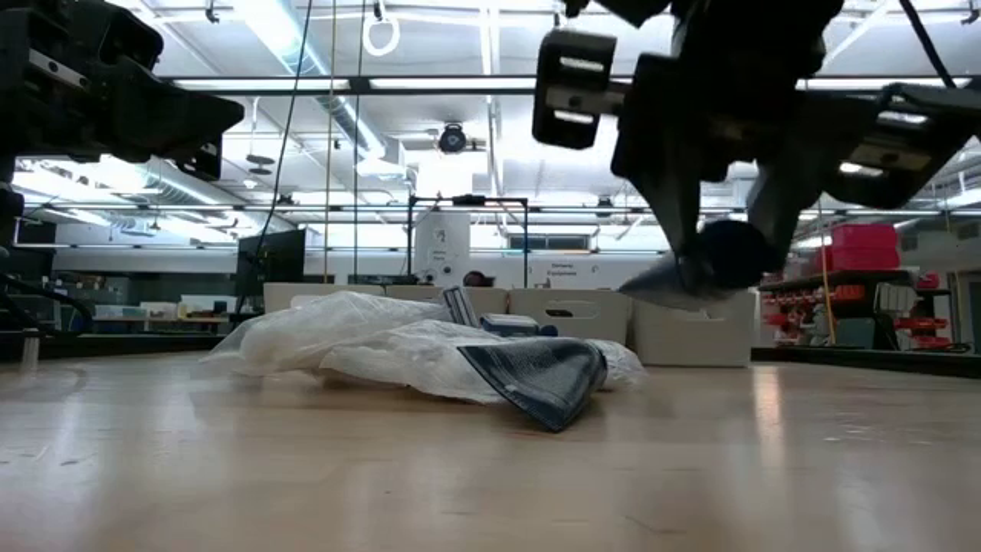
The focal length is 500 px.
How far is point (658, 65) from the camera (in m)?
0.224
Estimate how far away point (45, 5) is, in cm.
39.0
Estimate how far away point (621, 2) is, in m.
0.277
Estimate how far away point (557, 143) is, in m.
0.262
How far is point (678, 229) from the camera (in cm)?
19.5
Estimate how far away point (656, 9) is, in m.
0.286
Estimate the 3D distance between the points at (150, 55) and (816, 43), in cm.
46.9
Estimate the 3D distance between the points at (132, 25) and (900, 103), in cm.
49.9
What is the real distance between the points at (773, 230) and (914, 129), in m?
0.103
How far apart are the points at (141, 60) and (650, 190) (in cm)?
42.0
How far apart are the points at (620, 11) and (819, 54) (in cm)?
11.3
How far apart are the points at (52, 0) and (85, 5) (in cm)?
5.9
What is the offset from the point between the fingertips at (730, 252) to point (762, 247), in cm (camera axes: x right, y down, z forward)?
1.5, -0.2, 0.6
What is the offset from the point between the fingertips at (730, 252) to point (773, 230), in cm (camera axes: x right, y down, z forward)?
1.5, -0.8, -0.1
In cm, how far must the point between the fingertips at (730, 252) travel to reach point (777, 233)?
1.8
